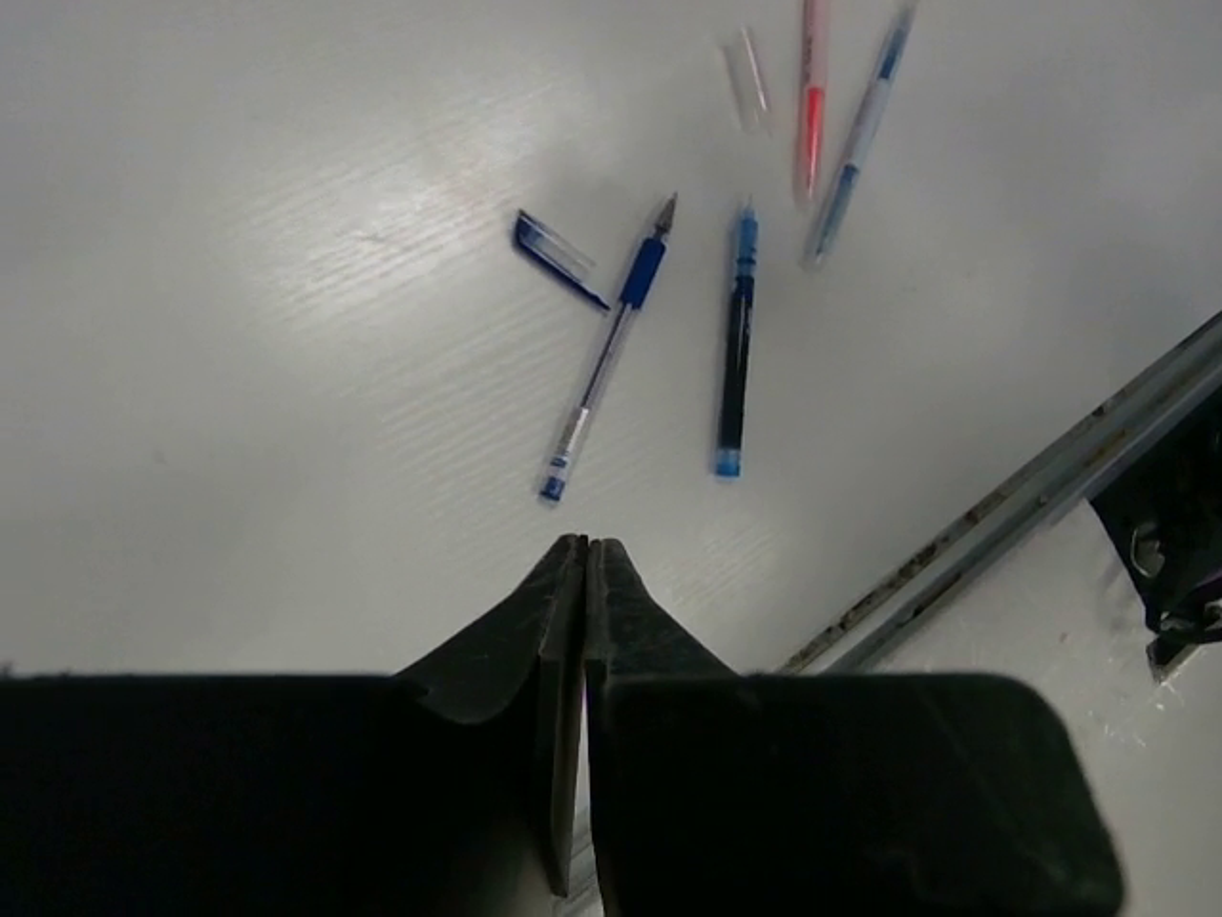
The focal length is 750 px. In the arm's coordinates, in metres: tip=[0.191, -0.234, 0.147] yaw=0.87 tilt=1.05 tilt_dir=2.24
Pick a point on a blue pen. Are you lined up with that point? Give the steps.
Blue pen: pixel (728, 467)
Going straight down, the gripper lands at: (481, 556)
Gap right in the picture ≈ 0.100 m
Gap up in the picture ≈ 0.037 m
Picture right, in the arm's axes = (cos(yaw), sin(yaw)) = (cos(0.87), sin(0.87)) = (0.645, 0.764)
Picture up, in the arm's axes = (-sin(yaw), cos(yaw)) = (-0.764, 0.645)
Move = gap right · picture right + gap up · picture up = 0.100 · (0.645, 0.764) + 0.037 · (-0.764, 0.645) = (0.036, 0.100) m
Target = tip + move = (0.191, -0.234) + (0.036, 0.100) = (0.227, -0.134) m
Distance to move = √(0.036² + 0.100²) = 0.106 m
Lined up (within 0.02 m)? 0.106 ≥ 0.02, so no
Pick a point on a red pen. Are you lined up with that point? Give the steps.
Red pen: pixel (808, 62)
Going straight down, the gripper lands at: (481, 556)
Gap right in the picture ≈ 0.141 m
Gap up in the picture ≈ 0.224 m
Picture right, in the arm's axes = (cos(yaw), sin(yaw)) = (cos(0.87), sin(0.87)) = (0.645, 0.764)
Picture up, in the arm's axes = (-sin(yaw), cos(yaw)) = (-0.764, 0.645)
Move = gap right · picture right + gap up · picture up = 0.141 · (0.645, 0.764) + 0.224 · (-0.764, 0.645) = (-0.080, 0.252) m
Target = tip + move = (0.191, -0.234) + (-0.080, 0.252) = (0.111, 0.018) m
Distance to move = √((-0.080)² + 0.252²) = 0.264 m
Lined up (within 0.02 m)? 0.264 ≥ 0.02, so no
